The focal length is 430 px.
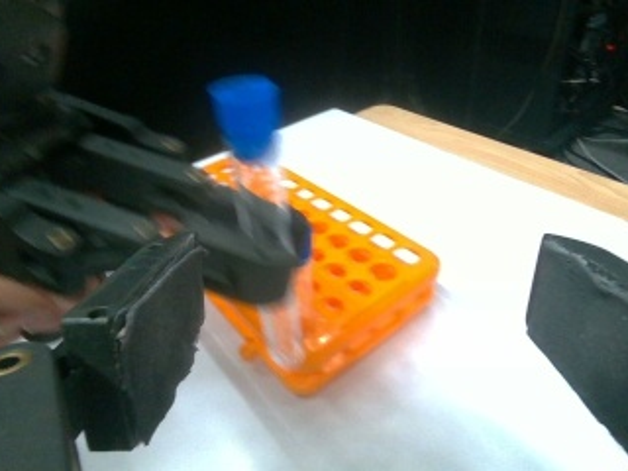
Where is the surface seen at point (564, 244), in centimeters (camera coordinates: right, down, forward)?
(5.0, 0.2, 8.4)

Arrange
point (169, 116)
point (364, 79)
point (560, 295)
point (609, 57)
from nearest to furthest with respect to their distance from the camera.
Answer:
point (560, 295) → point (169, 116) → point (364, 79) → point (609, 57)

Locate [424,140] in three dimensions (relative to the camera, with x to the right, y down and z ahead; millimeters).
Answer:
(146, -125, 556)

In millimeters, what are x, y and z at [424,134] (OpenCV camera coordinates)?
(149, -136, 570)

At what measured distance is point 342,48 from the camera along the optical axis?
1.425m

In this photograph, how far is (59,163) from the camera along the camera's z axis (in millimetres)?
156

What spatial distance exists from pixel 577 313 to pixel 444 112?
5.198 feet

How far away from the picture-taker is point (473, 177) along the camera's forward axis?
1.447ft

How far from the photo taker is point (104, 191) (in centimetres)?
16.6

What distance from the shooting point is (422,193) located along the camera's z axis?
0.426 metres

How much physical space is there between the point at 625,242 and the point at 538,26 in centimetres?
117.1

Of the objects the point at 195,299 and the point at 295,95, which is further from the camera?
the point at 295,95

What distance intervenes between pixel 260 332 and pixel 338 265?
0.068m

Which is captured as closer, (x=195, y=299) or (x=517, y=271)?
(x=195, y=299)

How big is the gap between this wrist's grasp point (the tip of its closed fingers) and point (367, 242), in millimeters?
186

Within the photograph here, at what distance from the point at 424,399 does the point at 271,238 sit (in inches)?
6.75

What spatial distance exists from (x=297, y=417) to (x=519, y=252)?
22.1 centimetres

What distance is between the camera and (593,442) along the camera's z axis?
0.221 meters

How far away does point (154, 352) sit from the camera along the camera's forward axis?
7.2 centimetres

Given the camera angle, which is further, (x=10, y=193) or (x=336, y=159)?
(x=336, y=159)

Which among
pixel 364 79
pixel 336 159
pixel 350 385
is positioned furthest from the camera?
pixel 364 79

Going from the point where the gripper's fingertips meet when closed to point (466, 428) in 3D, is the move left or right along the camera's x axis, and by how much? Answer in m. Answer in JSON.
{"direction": "right", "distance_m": 0.074}

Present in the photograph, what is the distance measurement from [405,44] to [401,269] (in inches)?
55.13

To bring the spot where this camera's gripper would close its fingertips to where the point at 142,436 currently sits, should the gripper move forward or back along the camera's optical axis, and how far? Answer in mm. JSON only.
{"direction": "back", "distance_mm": 42}

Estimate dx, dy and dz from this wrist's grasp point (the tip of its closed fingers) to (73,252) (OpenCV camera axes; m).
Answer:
(-0.078, -0.002, 0.008)

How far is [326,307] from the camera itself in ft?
0.841

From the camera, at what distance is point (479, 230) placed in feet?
1.216
